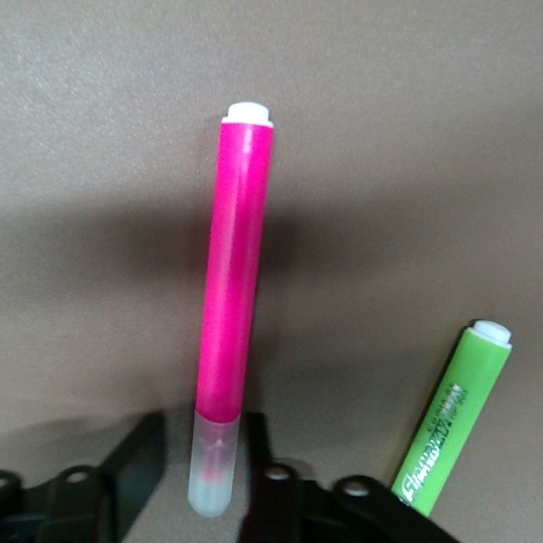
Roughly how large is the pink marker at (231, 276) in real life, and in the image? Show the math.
True size ≈ 13.3 cm
Edge pixels: (208, 516), (249, 103)
Size in pixels = sqrt((249 - 208)^2 + (516 - 103)^2) = 415 px
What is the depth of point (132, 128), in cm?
12.9
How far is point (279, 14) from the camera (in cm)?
12.8
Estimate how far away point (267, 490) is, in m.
0.110
